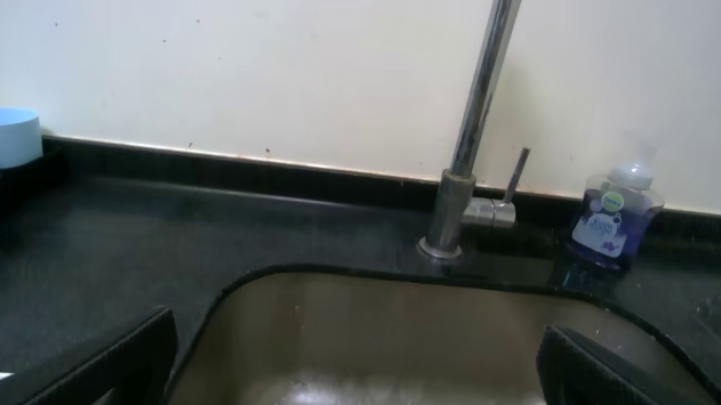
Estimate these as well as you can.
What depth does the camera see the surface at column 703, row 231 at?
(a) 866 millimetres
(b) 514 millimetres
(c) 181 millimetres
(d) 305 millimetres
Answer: b
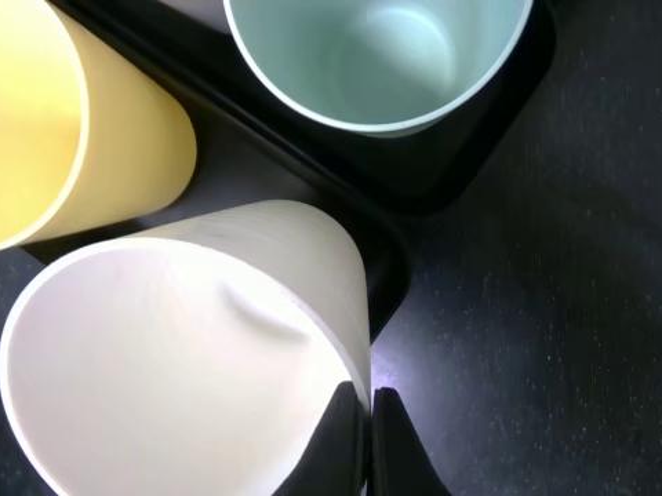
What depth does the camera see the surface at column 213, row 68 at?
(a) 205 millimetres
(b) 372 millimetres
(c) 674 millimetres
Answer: a
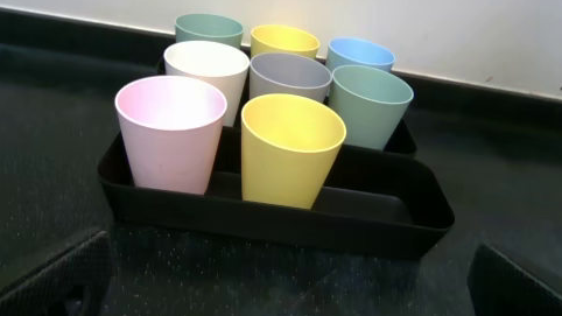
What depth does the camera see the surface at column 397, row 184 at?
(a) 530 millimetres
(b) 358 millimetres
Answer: b
